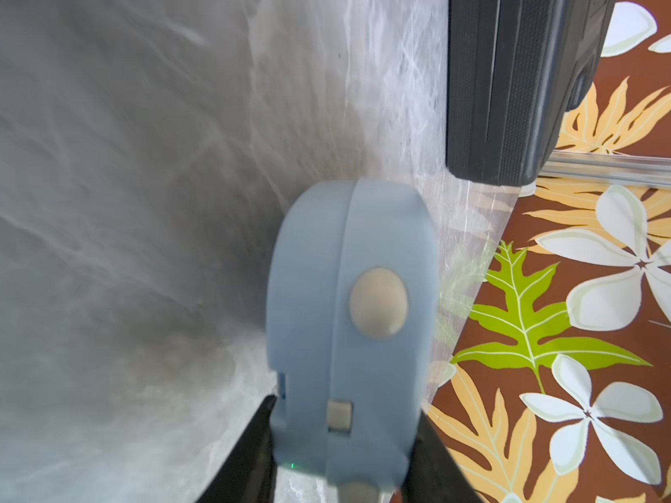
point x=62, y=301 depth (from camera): 0.08 metres
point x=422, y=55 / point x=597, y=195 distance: 0.54 metres
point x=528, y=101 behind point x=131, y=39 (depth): 0.10 metres
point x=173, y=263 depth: 0.10 metres
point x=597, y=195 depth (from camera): 0.51 metres
